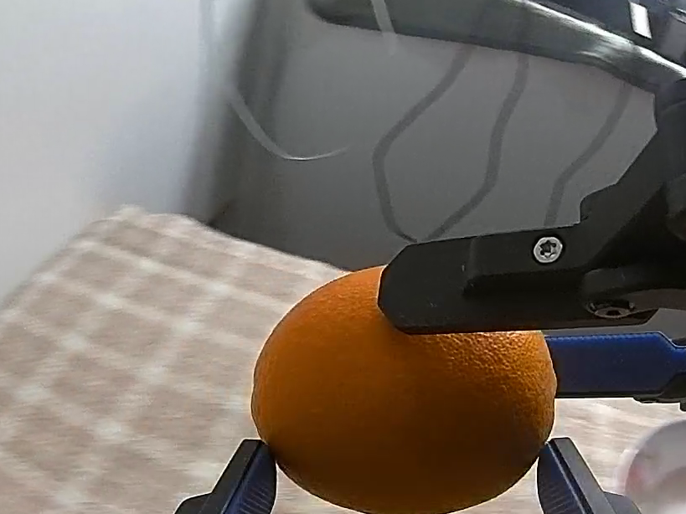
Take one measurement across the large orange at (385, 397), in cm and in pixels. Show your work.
Real size ≈ 6.5 cm
Edges: (263, 348), (535, 458)
Apparent size = sqrt((535 - 263)^2 + (458 - 348)^2) = 293 px
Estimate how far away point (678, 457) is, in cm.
25.3
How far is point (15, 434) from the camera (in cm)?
18.0
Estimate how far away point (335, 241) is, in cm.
61.6
